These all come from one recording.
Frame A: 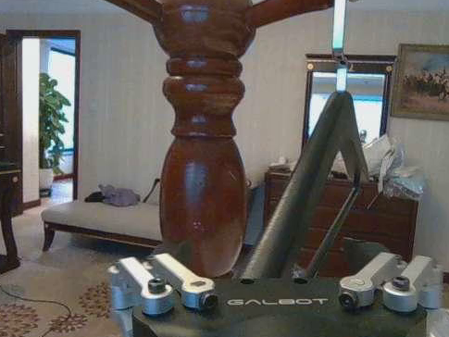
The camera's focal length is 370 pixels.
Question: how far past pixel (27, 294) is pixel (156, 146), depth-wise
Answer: About 3.8 ft.

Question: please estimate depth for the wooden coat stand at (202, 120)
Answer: The depth is 1.0 ft.

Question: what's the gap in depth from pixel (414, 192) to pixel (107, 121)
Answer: Something like 4.2 ft.

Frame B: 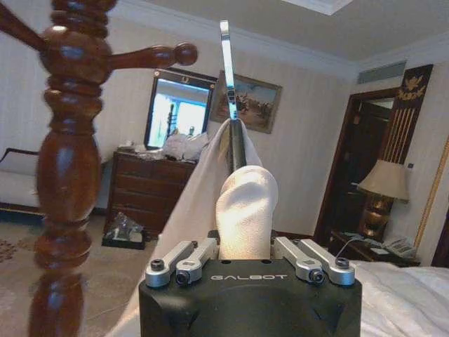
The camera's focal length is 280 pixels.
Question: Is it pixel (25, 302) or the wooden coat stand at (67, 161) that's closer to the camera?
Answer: That would be the wooden coat stand at (67, 161).

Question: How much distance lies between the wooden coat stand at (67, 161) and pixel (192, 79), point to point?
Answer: ~10.2 ft

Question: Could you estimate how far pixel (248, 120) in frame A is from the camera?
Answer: Somewhere near 11.2 ft.

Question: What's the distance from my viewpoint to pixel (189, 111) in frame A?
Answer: 1.0 ft.

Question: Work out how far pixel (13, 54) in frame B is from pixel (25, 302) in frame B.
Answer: 8.5 ft

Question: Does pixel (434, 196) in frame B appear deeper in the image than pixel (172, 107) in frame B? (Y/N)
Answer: N.

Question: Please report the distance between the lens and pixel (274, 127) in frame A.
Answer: That's 11.0 ft.

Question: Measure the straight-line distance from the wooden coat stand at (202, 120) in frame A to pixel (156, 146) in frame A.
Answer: Just about 11.5 ft.

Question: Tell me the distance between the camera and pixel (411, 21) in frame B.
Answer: That's 7.7 ft.

